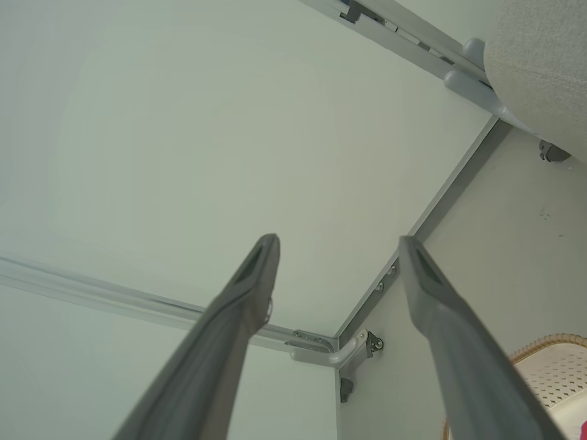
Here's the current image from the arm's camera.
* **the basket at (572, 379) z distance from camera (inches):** 14.0
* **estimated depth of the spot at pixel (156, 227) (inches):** 35.6
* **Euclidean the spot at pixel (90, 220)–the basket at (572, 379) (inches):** 44.0
